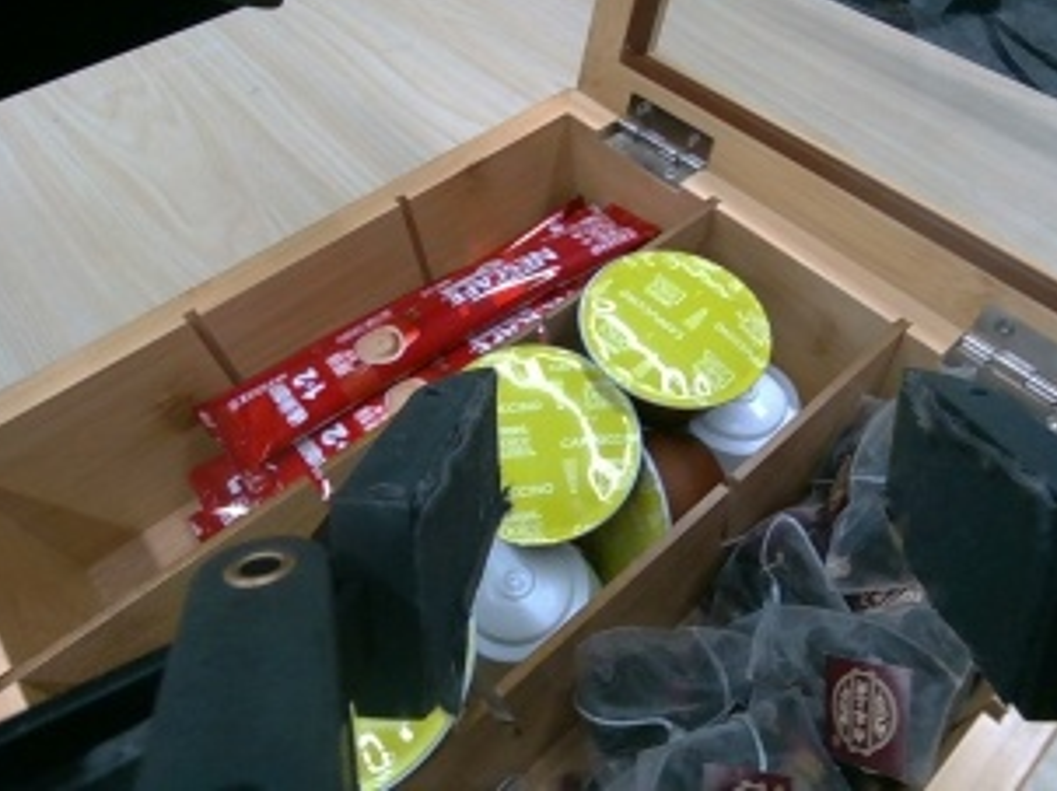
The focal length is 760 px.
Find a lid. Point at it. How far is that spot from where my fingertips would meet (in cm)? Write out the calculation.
Where the fingertips would meet: at (688, 414), depth ≈ 11.2 cm
Lid: at (673, 323), depth ≈ 20.7 cm
Forward = object depth − fingertip depth = 20.7 − 11.2 = 9.5 cm
Right of the fingertips ≈ 0.3 cm
Down from the fingertips ≈ -1.9 cm
Total distance = √(forward² + right² + down²) = √(9.5² + 0.3² + (-1.9)²) = 9.7 cm
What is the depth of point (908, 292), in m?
0.21
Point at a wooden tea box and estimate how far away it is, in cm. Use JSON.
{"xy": [922, 204], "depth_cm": 21.1}
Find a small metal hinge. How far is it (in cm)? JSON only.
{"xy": [1020, 362], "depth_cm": 19.7}
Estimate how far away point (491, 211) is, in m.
0.27
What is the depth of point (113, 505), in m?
0.23
